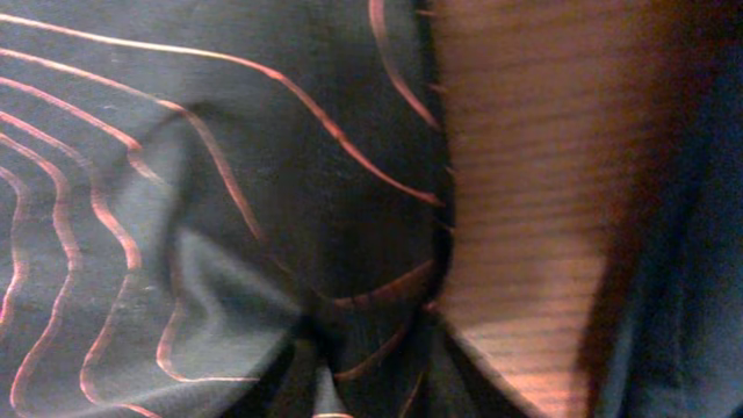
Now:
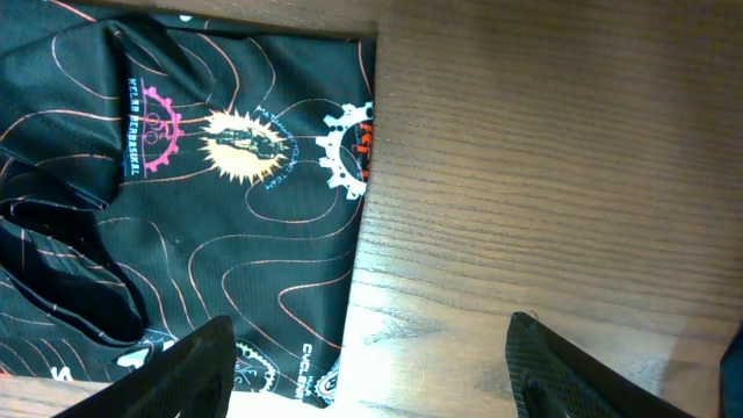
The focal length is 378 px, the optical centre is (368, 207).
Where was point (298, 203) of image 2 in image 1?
out of view
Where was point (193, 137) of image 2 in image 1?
out of view
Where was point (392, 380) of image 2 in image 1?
out of view
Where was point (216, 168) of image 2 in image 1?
out of view
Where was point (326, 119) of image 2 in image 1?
out of view
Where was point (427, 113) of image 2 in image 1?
out of view
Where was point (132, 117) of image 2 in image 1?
out of view
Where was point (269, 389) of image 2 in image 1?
out of view
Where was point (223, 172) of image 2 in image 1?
out of view
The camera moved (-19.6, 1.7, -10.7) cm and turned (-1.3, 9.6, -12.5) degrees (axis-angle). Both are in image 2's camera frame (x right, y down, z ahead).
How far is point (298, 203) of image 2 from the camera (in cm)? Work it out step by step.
Match in image 1: out of view, so can't triangulate
Estimated depth ≈ 19.1 cm
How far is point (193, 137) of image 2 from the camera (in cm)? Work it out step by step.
Match in image 1: out of view, so can't triangulate
Estimated depth ≈ 18.0 cm
